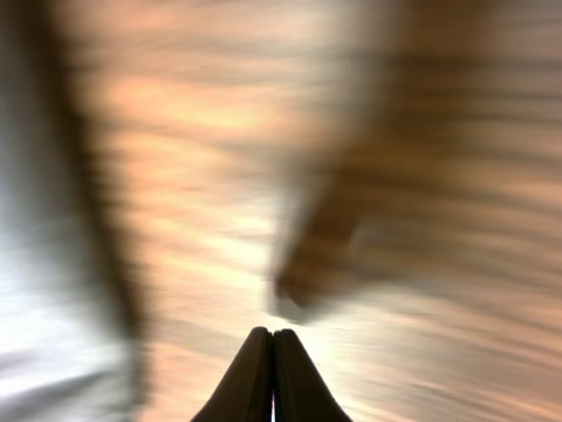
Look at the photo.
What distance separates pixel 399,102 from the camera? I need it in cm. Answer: approx. 6.9 cm
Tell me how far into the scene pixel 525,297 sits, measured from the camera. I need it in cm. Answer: approx. 8.4 cm
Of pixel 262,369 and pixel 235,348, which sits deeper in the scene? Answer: pixel 235,348
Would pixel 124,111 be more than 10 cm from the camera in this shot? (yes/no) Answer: no
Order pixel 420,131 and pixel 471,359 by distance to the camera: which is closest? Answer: pixel 420,131
